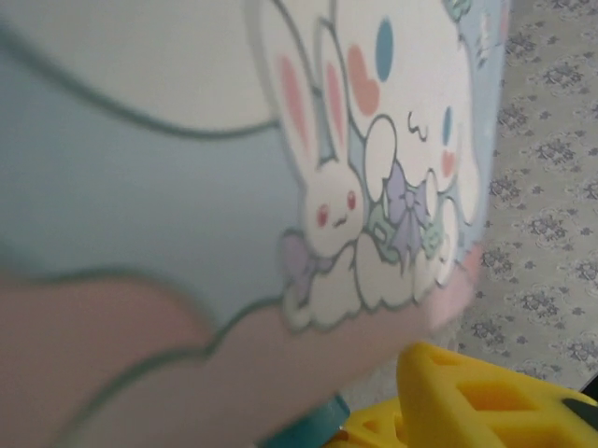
Measure the gap from the fingertips to the padlock located at (313, 426). I need it in meters. Return JSON.
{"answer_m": 0.021}
